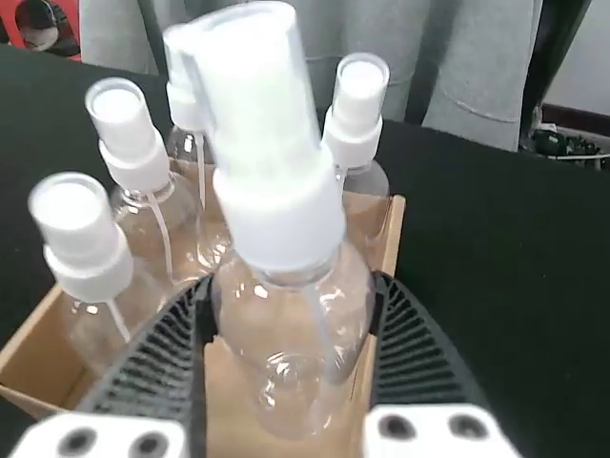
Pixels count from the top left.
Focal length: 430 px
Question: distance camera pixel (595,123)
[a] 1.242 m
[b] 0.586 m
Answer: [a]

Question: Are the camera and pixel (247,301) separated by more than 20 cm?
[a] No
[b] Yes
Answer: [a]

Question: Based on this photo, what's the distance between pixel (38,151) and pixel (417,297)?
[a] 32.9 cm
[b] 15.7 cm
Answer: [a]

